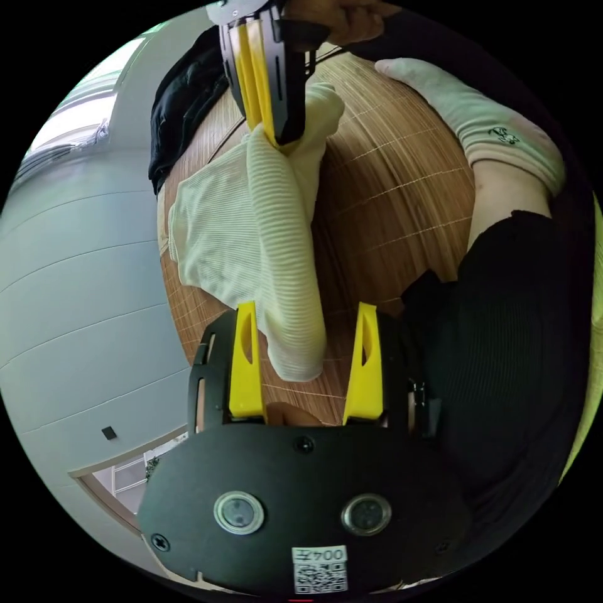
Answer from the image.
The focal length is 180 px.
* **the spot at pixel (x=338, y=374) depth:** 0.415 metres
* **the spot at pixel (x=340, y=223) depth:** 0.328 metres
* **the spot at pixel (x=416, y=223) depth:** 0.251 metres
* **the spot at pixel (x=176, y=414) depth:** 1.616 metres
